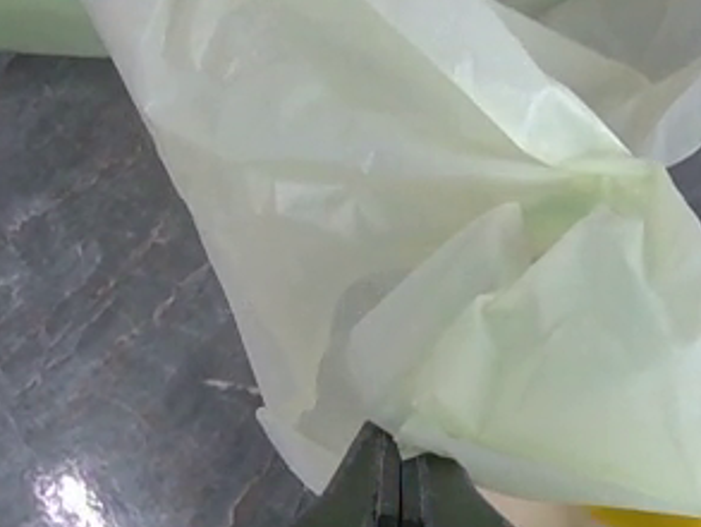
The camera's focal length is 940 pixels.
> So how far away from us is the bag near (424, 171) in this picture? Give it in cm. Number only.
15.6
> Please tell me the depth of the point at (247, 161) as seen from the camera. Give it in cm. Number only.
17.2
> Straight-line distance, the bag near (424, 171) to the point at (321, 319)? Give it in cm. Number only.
3.4
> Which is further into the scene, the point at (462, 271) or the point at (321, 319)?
point at (321, 319)
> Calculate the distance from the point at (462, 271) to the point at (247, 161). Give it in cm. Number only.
5.2
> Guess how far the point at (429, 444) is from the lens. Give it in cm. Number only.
12.7
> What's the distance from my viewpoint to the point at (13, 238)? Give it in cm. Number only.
37.9
